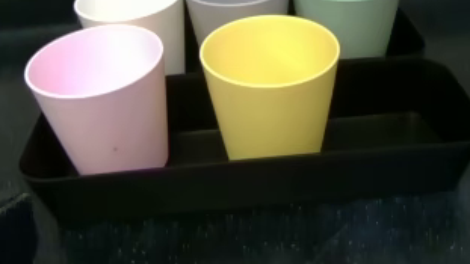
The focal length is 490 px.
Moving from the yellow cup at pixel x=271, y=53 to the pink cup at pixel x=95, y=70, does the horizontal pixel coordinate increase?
no
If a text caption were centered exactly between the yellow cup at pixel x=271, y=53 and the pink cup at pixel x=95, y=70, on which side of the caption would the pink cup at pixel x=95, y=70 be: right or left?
left
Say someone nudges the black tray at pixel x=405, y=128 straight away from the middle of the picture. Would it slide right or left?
right
